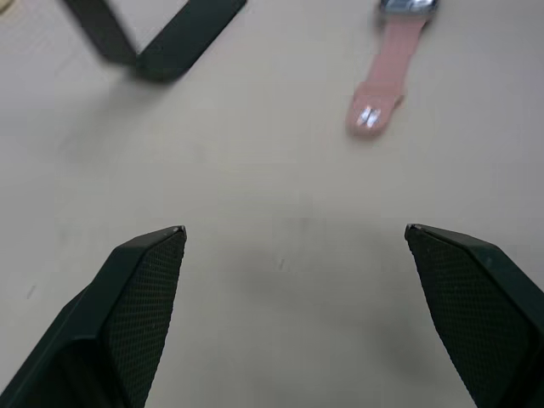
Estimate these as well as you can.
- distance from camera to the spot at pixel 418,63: 18.8 centimetres
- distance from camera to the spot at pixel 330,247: 14.2 centimetres
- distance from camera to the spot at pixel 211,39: 25.7 centimetres
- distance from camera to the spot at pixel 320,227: 15.1 centimetres
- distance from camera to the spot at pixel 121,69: 27.0 centimetres
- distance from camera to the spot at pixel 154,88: 24.6 centimetres
